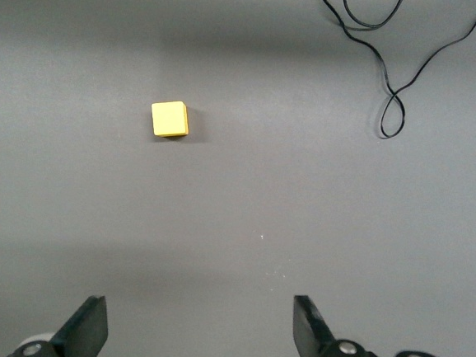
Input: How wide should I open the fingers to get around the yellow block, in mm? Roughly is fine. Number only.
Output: 52
